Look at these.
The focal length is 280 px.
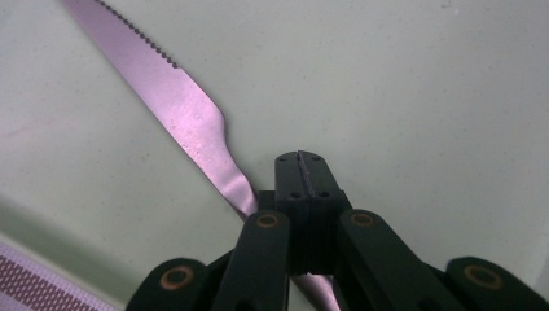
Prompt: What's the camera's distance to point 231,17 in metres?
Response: 0.119 m

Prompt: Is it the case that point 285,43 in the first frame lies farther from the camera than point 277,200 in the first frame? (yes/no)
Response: Yes

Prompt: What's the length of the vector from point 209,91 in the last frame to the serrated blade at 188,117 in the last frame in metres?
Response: 0.014 m

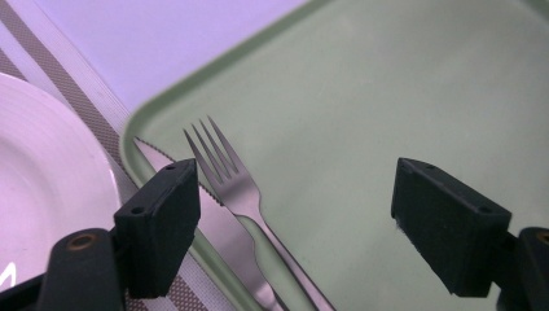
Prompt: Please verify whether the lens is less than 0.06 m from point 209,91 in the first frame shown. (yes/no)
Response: No

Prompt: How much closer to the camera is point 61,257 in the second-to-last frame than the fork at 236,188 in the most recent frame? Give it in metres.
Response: 0.067 m

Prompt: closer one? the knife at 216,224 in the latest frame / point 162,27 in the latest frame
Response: The knife at 216,224 in the latest frame

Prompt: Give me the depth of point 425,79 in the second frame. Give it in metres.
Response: 0.227 m

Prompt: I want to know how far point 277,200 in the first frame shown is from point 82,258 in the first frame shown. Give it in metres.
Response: 0.086 m

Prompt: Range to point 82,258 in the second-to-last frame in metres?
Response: 0.107 m

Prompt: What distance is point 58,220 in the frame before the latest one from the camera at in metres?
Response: 0.107 m

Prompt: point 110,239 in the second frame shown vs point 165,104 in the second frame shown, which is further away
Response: Point 165,104 in the second frame shown

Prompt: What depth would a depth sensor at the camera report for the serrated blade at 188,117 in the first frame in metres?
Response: 0.115 m

